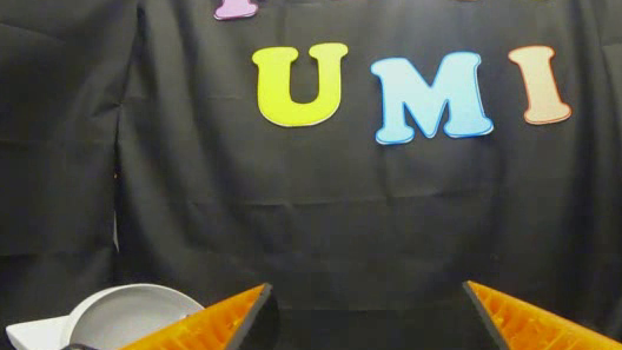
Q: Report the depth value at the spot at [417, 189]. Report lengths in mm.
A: About 1050 millimeters.
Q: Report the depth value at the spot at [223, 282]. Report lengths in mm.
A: About 1159 millimeters.
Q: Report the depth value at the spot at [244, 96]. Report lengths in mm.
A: About 1252 millimeters.
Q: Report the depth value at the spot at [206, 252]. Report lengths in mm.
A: About 1186 millimeters.
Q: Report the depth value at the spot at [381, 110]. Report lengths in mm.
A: About 1127 millimeters.
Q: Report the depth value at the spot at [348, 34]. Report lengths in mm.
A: About 1230 millimeters.
